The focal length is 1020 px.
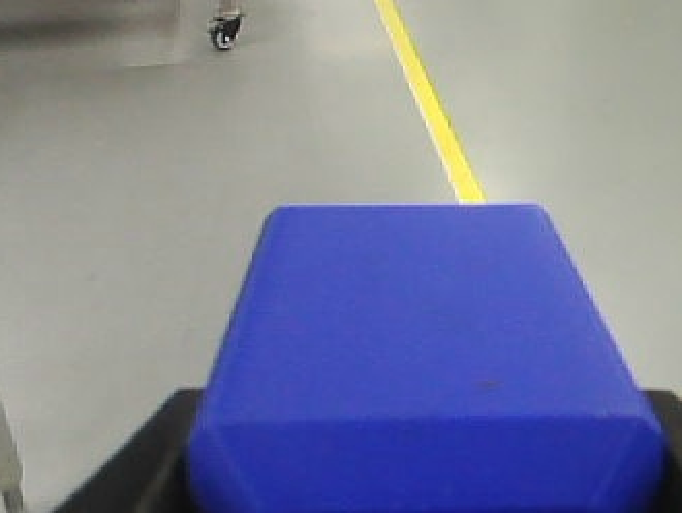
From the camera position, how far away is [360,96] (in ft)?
8.553

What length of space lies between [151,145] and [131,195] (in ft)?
0.762

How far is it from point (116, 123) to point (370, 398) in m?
2.562

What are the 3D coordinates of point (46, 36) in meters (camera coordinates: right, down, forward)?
(-0.873, -0.659, 3.122)

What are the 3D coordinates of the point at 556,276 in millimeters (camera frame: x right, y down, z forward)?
(27, 2, 125)

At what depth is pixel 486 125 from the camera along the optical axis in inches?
95.05

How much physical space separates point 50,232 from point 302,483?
2.140 m

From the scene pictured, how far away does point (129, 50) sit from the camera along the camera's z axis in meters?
2.976

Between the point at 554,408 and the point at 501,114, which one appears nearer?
the point at 554,408

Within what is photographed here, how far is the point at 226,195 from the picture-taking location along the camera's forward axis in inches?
87.44

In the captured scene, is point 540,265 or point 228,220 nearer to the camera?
point 540,265

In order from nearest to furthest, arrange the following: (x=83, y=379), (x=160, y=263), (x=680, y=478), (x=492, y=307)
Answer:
1. (x=680, y=478)
2. (x=492, y=307)
3. (x=83, y=379)
4. (x=160, y=263)

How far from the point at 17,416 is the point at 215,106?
3.746 ft

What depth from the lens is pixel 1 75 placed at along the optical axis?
113.59 inches

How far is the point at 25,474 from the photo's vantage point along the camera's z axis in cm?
156.4

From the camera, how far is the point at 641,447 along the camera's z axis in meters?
0.095

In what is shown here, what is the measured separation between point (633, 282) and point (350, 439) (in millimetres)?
1814

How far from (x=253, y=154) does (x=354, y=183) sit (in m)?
0.288

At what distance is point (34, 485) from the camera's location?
1.541m

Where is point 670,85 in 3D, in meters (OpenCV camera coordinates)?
(0.836, -0.433, 2.522)

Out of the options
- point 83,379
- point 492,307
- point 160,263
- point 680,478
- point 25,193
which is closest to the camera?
point 680,478

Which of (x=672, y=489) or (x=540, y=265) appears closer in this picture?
(x=672, y=489)

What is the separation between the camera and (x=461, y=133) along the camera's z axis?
2.380 meters
